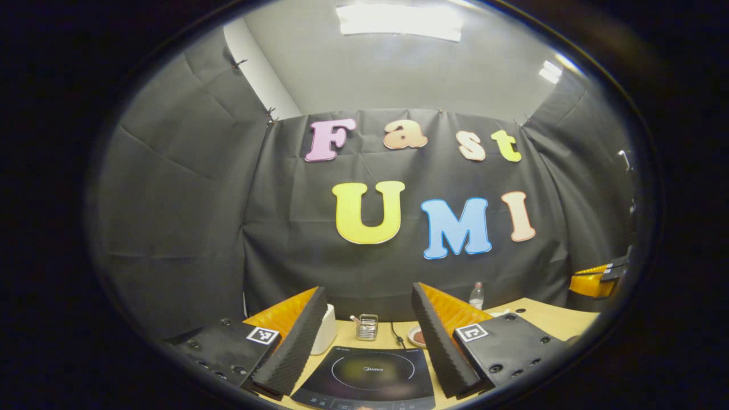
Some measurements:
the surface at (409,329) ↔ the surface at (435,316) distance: 0.753m.
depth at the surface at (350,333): 0.590m.
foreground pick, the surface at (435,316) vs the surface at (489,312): The surface at (435,316).
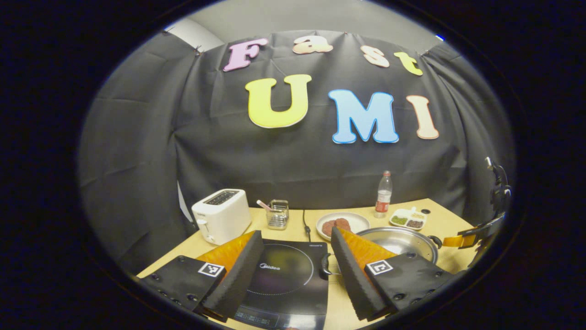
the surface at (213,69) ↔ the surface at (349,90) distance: 0.914m.
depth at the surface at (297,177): 0.719m.
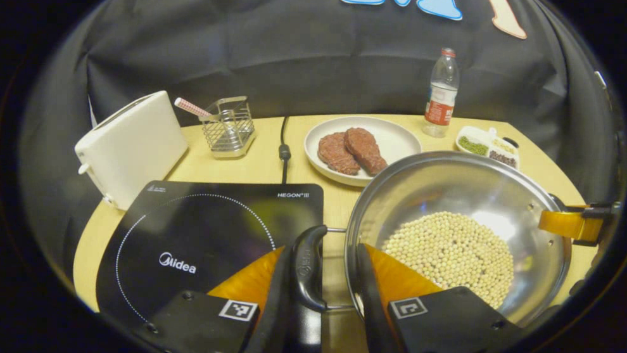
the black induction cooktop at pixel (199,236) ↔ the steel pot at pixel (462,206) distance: 0.321m.
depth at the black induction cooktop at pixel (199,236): 0.171m.
